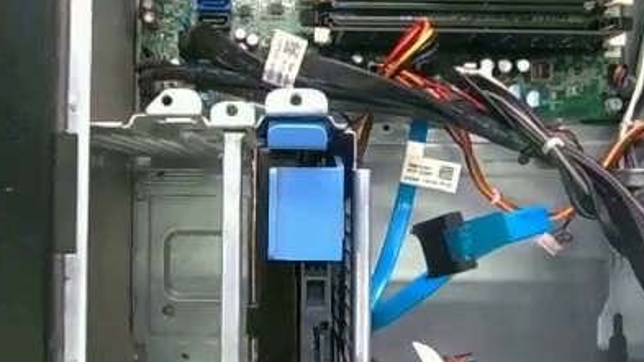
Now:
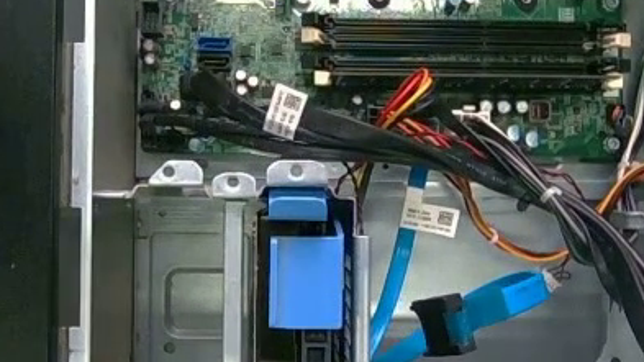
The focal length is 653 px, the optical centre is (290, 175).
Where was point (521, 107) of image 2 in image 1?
[523, 65]
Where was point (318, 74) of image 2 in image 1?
[318, 31]
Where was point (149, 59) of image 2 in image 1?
[148, 18]
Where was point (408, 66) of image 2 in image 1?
[409, 23]
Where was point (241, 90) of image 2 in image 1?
[241, 47]
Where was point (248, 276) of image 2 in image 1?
[246, 211]
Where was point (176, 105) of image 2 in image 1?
[175, 62]
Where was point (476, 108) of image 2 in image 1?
[477, 66]
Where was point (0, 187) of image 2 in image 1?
out of view
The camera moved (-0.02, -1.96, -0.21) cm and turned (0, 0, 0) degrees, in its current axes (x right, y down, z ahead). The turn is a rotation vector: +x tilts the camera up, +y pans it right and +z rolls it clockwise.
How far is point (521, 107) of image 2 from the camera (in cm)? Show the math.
In image 1: (523, 65)
Lens distortion: small
With the camera's turn undone = (523, 65) rotated by (0, 0, 0) degrees = (523, 65)
Disparity in y = 65 − 107 = -42 px
Pixels from centre = 65 − 175 = -110 px
Depth = (focal length × move down − pixels from centre × move ahead) ÷ disparity = (653 × (-1.96) − (-110) × (-0.21)) ÷ (-42) = (-1279.88 − 23.1) ÷ (-42) = -1302.98 ÷ (-42) = 31.0 cm
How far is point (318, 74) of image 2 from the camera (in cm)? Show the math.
In image 1: (318, 31)
Lens distortion: small
With the camera's turn undone = (318, 31) rotated by (0, 0, 0) degrees = (318, 31)
Disparity in y = 31 − 74 = -43 px
Pixels from centre = 31 − 175 = -144 px
Depth = (focal length × move down − pixels from centre × move ahead) ÷ disparity = (653 × (-1.96) − (-144) × (-0.21)) ÷ (-43) = (-1279.88 − 30.24) ÷ (-43) = -1310.12 ÷ (-43) = 30.5 cm
